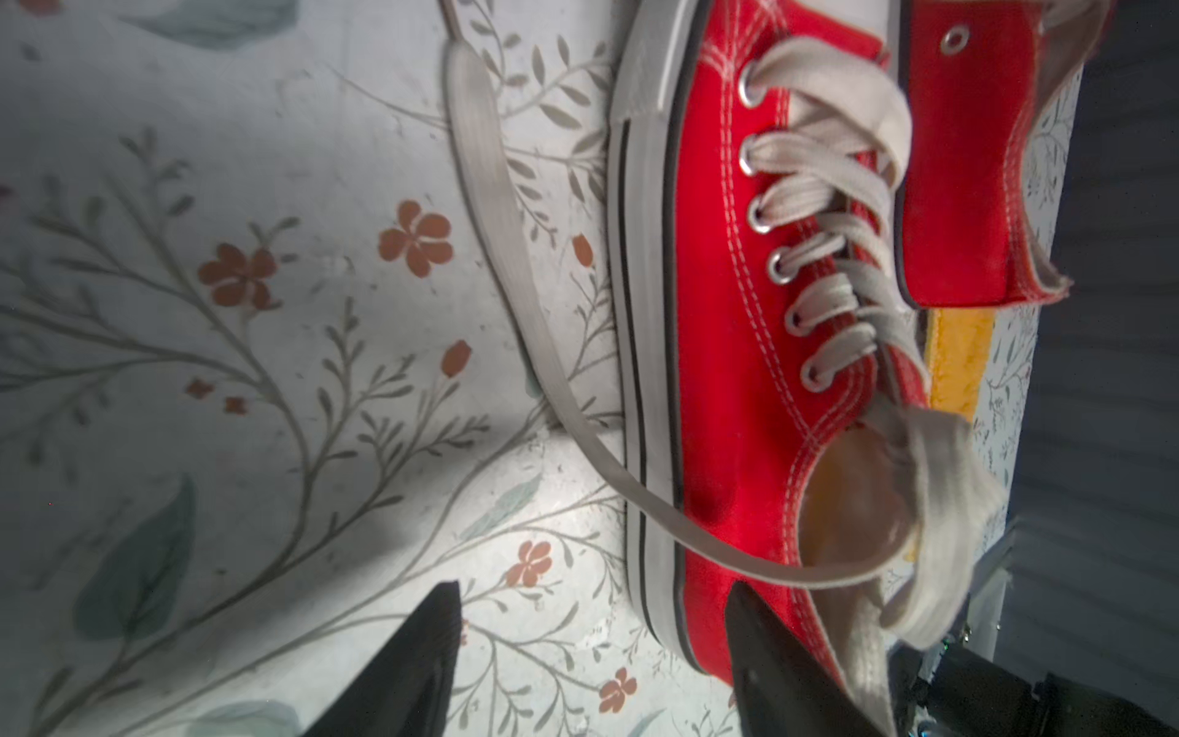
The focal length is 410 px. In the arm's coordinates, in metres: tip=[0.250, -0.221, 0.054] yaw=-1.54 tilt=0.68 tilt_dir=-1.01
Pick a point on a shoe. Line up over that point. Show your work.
Shoe: pixel (992, 57)
Going straight down, the gripper lands at: (515, 528)
Offset right in the image ≈ 0.167 m
Offset up in the image ≈ 0.147 m
Image right, in the arm's axes = (cos(yaw), sin(yaw)) = (cos(-1.54), sin(-1.54)) = (0.031, -1.000)
Image up, in the arm's axes = (-sin(yaw), cos(yaw)) = (1.000, 0.031)
Move = offset right × image right + offset up × image up = 0.167 × (0.031, -1.000) + 0.147 × (1.000, 0.031) = (0.152, -0.162) m
Target = tip + move = (0.250, -0.221) + (0.152, -0.162) = (0.402, -0.383) m
Length of the move = √(0.152² + (-0.162)²) = 0.222 m
Lined up already (within 0.02 m)? 0.222 ≥ 0.02, so no
